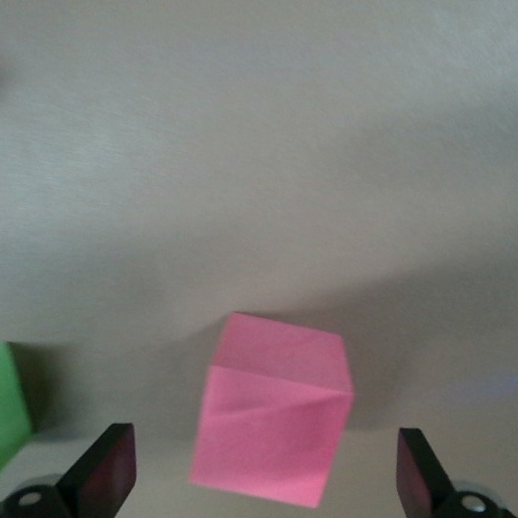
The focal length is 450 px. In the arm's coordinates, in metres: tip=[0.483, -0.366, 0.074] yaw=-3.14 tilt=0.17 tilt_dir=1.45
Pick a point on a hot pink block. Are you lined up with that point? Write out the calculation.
Hot pink block: at (273, 411)
Spot straight below the gripper: (271, 417)
Error right in the image ≈ 0.001 m
Error up in the image ≈ 0.003 m
Image right, in the arm's axes = (cos(yaw), sin(yaw)) = (cos(-3.14), sin(-3.14)) = (-1.000, -0.002)
Image up, in the arm's axes = (-sin(yaw), cos(yaw)) = (0.002, -1.000)
Move = error right · image right + error up · image up = 0.001 · (-1.000, -0.002) + 0.003 · (0.002, -1.000) = (-0.001, -0.003) m
Goal = tip + move = (0.483, -0.366) + (-0.001, -0.003) = (0.482, -0.369) m
Distance to move = √((-0.001)² + (-0.003)²) = 0.003 m
Lined up (within 0.02 m)? 0.003 < 0.02, so yes
